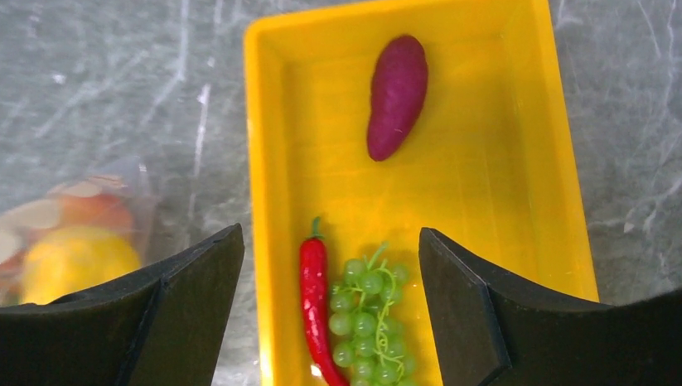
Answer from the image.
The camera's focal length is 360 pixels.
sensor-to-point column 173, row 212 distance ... 36.3 cm
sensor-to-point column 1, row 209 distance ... 39.1 cm
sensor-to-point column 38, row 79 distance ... 40.5 cm
